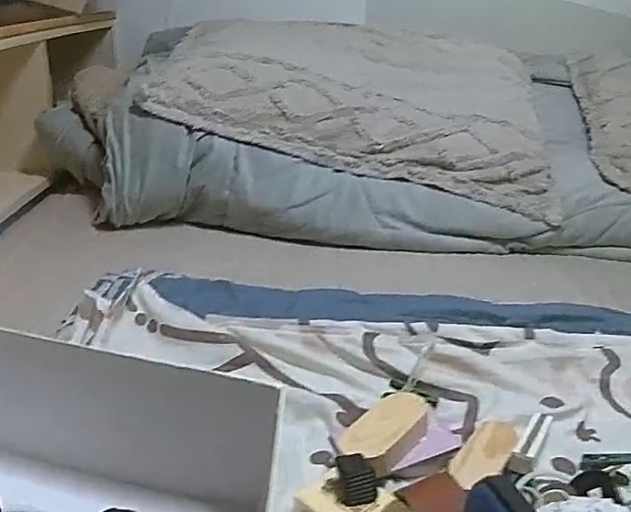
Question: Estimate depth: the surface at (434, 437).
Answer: 431 mm

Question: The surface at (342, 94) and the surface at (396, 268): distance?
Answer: 298 mm

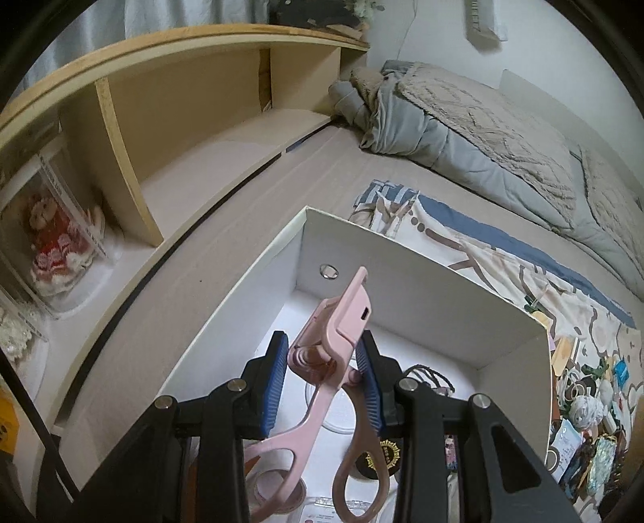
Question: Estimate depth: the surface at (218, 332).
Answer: 134 mm

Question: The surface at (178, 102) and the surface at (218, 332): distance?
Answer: 574 mm

